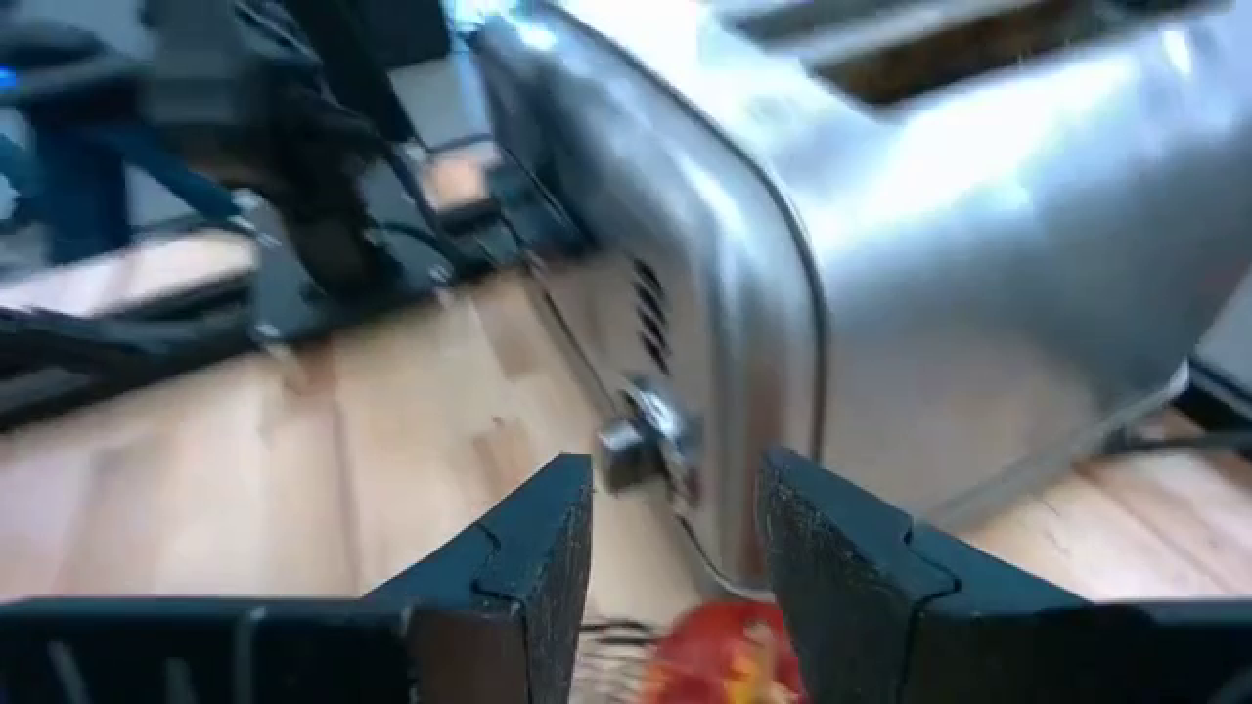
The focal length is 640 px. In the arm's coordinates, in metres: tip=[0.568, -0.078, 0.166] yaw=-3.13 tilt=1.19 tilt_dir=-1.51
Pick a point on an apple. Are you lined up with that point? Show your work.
Apple: at (722, 648)
Spot straight below the gripper: (700, 667)
Error right in the image: about 0.007 m
Error up in the image: about 0.005 m
Image right, in the arm's axes = (cos(yaw), sin(yaw)) = (cos(-3.13), sin(-3.13)) = (-1.000, -0.012)
Image up, in the arm's axes = (-sin(yaw), cos(yaw)) = (0.012, -1.000)
Move = error right * image right + error up * image up = 0.007 * (-1.000, -0.012) + 0.005 * (0.012, -1.000) = (-0.007, -0.005) m
Target = tip + move = (0.568, -0.078) + (-0.007, -0.005) = (0.561, -0.083) m
Length of the move = sqrt((-0.007)^2 + (-0.005)^2) = 0.009 m
Lined up (within 0.02 m)? 0.009 < 0.02, so yes
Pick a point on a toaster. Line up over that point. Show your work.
Toaster: at (920, 255)
Spot straight below the gripper: (700, 667)
Error right in the image: about 0.064 m
Error up in the image: about 0.067 m
Image right, in the arm's axes = (cos(yaw), sin(yaw)) = (cos(-3.13), sin(-3.13)) = (-1.000, -0.012)
Image up, in the arm's axes = (-sin(yaw), cos(yaw)) = (0.012, -1.000)
Move = error right * image right + error up * image up = 0.064 * (-1.000, -0.012) + 0.067 * (0.012, -1.000) = (-0.063, -0.068) m
Target = tip + move = (0.568, -0.078) + (-0.063, -0.068) = (0.505, -0.146) m
Length of the move = sqrt((-0.063)^2 + (-0.068)^2) = 0.093 m
Lined up before moving (within 0.02 m)? 0.093 >= 0.02, so no
